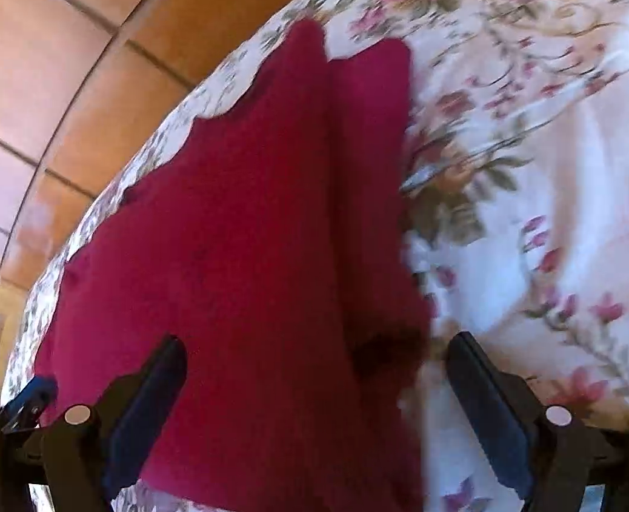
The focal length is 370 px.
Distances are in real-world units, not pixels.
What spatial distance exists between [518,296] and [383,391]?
5.2 centimetres

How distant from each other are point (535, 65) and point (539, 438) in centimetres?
14.5

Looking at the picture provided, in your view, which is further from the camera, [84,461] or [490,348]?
[490,348]

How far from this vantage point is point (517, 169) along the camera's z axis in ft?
0.377

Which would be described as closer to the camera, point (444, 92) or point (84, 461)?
point (84, 461)

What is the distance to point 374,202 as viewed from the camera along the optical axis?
14.2 centimetres

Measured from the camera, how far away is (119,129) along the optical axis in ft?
1.802

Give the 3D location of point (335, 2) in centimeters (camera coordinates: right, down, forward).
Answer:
(1.8, -21.6, 26.6)

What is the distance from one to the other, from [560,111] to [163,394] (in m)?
0.165

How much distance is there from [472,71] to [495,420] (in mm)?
148

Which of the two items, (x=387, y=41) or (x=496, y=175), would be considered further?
(x=387, y=41)

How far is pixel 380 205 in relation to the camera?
14.0 cm

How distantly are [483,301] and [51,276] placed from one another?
0.713 m

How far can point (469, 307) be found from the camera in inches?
4.26

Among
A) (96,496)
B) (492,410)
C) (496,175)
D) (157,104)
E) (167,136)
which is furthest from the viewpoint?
(157,104)

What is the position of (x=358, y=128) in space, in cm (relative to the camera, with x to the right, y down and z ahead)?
(2.0, -5.7, 16.0)

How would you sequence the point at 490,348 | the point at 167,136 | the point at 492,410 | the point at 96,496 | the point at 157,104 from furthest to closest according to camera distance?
the point at 157,104 > the point at 167,136 > the point at 490,348 > the point at 492,410 > the point at 96,496

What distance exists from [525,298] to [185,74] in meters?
0.526

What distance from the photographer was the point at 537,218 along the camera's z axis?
0.104 m

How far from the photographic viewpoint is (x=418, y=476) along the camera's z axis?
95mm

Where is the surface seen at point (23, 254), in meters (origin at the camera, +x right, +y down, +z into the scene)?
(-0.872, 0.003, 0.871)

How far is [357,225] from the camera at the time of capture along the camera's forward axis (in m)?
0.139

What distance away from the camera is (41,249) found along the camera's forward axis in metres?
0.856
